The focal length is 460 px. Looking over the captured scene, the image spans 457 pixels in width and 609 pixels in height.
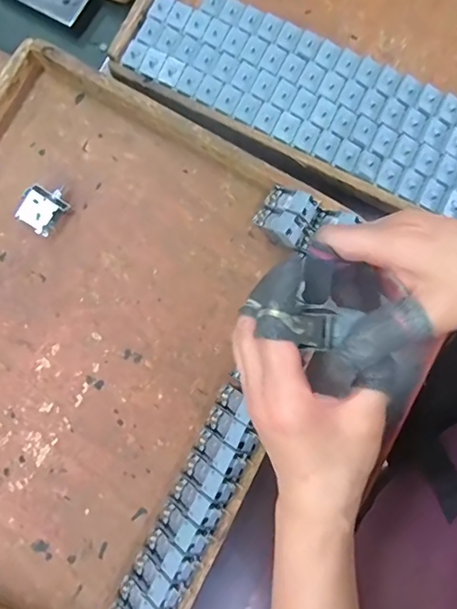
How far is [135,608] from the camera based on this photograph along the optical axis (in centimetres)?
41.5

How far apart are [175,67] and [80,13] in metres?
0.142

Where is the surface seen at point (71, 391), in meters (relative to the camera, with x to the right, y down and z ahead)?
(-0.155, 0.085, 0.459)

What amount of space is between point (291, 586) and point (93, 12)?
1.970ft

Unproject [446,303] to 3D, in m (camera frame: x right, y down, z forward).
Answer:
(0.123, -0.001, 0.257)

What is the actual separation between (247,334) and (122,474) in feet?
0.852

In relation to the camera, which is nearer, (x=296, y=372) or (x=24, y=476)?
(x=296, y=372)

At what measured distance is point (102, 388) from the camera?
462 millimetres

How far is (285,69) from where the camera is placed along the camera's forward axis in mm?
478

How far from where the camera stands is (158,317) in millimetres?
471

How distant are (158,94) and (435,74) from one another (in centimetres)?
30.9

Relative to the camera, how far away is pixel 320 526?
0.913 feet

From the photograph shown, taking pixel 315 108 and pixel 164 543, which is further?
pixel 315 108

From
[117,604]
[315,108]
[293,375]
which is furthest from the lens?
[315,108]

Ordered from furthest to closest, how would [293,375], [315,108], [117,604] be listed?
1. [315,108]
2. [117,604]
3. [293,375]

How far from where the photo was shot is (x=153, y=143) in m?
0.472

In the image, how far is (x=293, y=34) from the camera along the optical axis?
480mm

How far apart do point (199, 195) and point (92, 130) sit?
128mm

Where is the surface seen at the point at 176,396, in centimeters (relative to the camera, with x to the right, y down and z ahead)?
(-5.2, 9.2, 46.8)

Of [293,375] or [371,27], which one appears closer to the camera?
[293,375]

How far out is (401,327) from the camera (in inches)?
10.07

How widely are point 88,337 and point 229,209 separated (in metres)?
0.195

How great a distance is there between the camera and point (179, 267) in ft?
1.555
